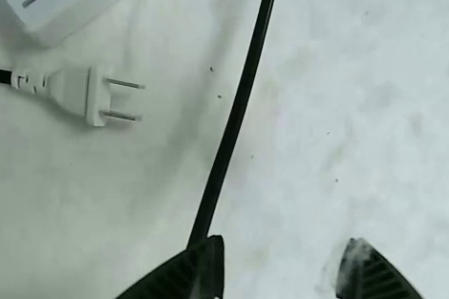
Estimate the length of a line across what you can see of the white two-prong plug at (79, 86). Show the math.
True size ≈ 2.0 cm
Opposite edges: (69, 111), (88, 67)
Apparent size = √((88 - 69)² + (111 - 67)²) = 48 px
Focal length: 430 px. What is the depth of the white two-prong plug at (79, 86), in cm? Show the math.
Depth = focal length × true size / apparent size = 430 × 2.0 / 48 = 17.9 cm
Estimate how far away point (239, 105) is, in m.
0.179
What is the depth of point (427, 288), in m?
0.187
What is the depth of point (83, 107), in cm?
18.1
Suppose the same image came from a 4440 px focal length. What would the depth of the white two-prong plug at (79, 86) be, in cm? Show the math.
Depth = focal length × true size / apparent size = 4440 × 2.0 / 48 = 185.0 cm
